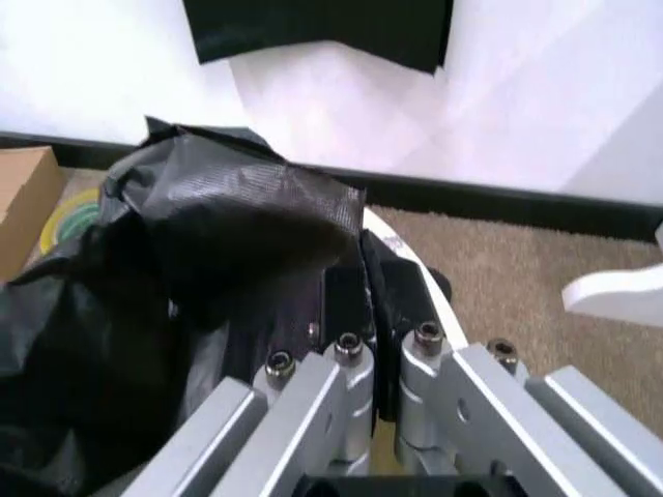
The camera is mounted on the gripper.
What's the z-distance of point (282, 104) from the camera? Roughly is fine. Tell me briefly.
Maybe 49 cm.
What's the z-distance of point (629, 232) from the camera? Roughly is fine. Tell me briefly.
Maybe 50 cm.
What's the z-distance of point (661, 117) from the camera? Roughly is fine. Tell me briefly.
Maybe 40 cm.
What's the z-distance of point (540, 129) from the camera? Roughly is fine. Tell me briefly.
Maybe 44 cm.
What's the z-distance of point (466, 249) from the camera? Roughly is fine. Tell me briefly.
Maybe 52 cm.
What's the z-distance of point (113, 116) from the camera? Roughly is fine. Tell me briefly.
Maybe 57 cm.
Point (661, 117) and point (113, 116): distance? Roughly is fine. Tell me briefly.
About 78 cm apart.
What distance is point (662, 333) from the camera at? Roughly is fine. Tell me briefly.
Maybe 43 cm.
